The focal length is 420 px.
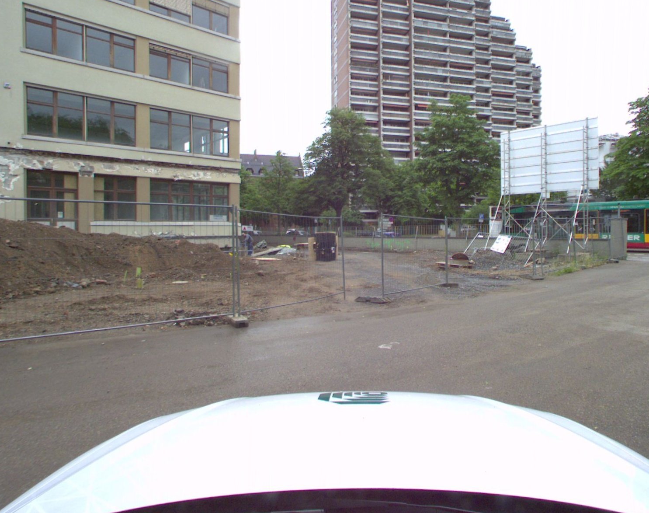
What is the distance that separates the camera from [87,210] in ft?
76.3

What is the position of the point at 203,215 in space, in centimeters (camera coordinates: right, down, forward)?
(-772, -260, 2756)

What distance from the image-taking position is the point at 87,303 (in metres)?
9.28

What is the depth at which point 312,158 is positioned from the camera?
1508 inches

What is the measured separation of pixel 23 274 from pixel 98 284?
1869 mm

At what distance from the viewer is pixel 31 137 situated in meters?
21.4

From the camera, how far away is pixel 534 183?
2186 centimetres

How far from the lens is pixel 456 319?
7568mm

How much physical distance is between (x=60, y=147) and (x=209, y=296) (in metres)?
17.1

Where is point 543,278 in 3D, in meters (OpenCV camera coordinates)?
(7.06, 0.69, 13.36)

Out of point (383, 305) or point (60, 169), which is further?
point (60, 169)

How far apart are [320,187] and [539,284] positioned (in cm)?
2734

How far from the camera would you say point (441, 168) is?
2917cm

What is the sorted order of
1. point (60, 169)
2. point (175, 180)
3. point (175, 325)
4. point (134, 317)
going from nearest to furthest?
point (175, 325) → point (134, 317) → point (60, 169) → point (175, 180)

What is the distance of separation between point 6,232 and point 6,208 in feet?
35.5

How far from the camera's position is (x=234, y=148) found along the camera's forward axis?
1120 inches

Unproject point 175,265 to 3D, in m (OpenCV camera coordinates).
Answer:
(-5.17, 0.28, 15.16)

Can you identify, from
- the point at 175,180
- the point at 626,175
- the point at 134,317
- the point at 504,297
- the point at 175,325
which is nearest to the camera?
the point at 175,325

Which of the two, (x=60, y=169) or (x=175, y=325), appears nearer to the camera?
(x=175, y=325)

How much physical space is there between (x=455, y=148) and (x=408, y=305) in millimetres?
21930

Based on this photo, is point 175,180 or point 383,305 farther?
point 175,180

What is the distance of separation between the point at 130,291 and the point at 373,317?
6989 millimetres

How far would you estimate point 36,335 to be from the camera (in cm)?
654
